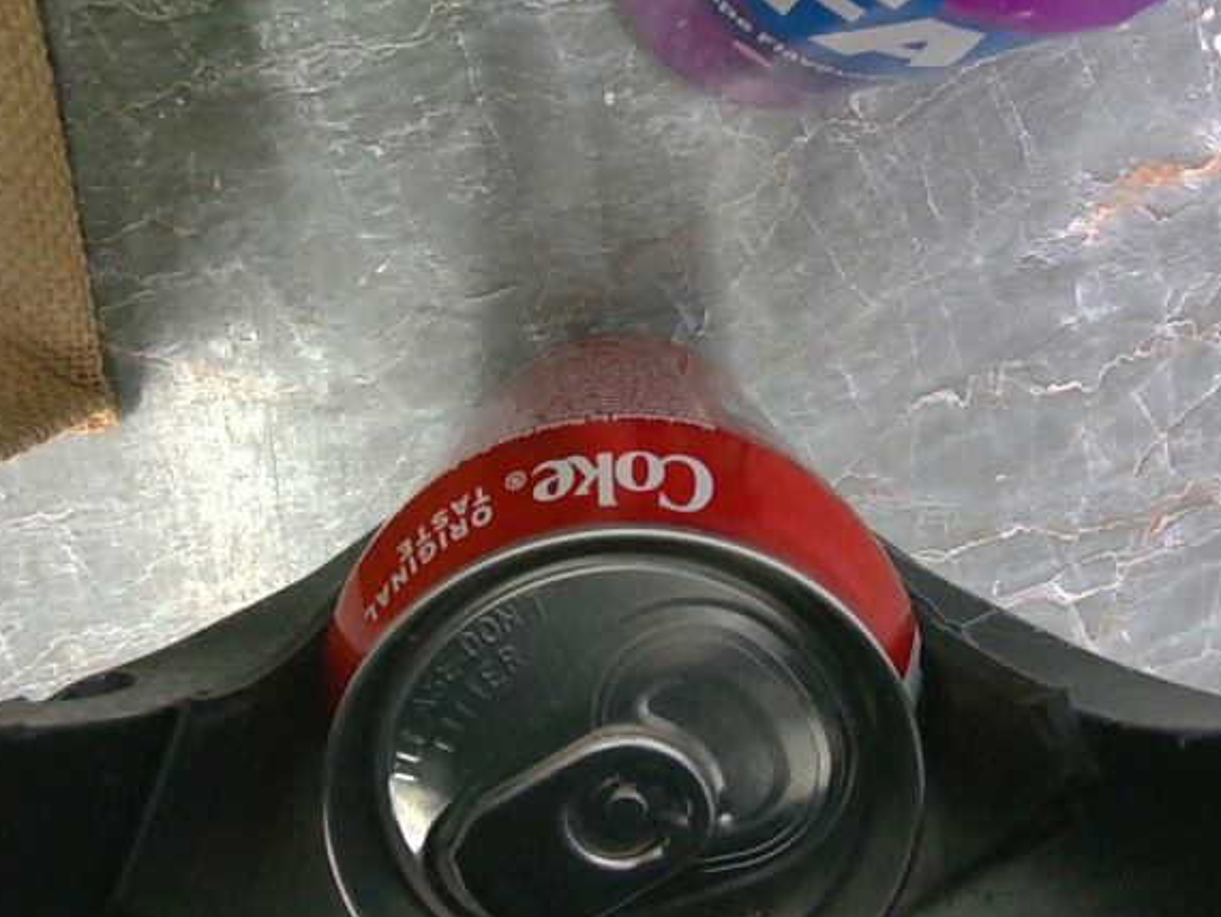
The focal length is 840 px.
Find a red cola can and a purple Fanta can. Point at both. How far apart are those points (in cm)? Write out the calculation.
Red cola can: at (624, 648), depth ~ 8.0 cm
Purple Fanta can: at (772, 16), depth ~ 10.3 cm
Gap across the image ~ 7.5 cm
Depth gap = 10.3 - 8.0 = 2.3 cm
Total distance = sqrt(gap across the image**2 + depth gap**2) = sqrt(7.5**2 + 2.3**2) = 7.8 cm
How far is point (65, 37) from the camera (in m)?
0.149
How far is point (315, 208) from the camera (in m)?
0.164
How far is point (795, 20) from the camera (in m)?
0.100
